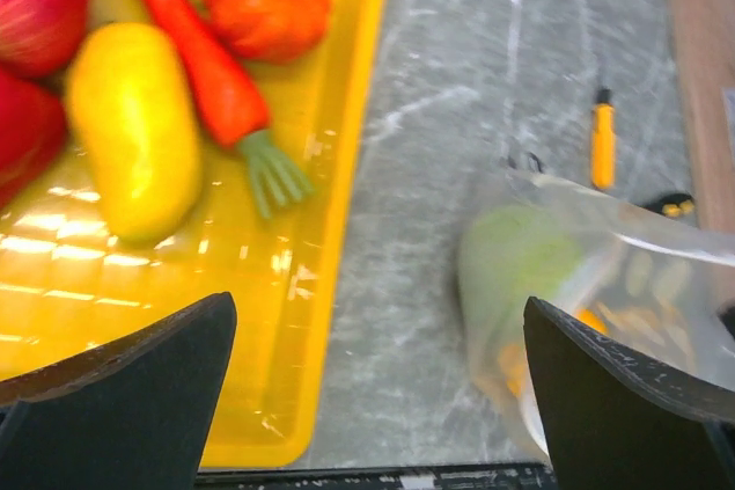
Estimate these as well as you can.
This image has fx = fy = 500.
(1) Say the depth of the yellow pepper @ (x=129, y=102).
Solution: It's roughly 25.6 centimetres from the lens.
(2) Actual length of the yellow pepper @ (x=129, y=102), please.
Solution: Roughly 11.6 centimetres at its longest.
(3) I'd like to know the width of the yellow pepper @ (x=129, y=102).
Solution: I'd say 5.9 centimetres.
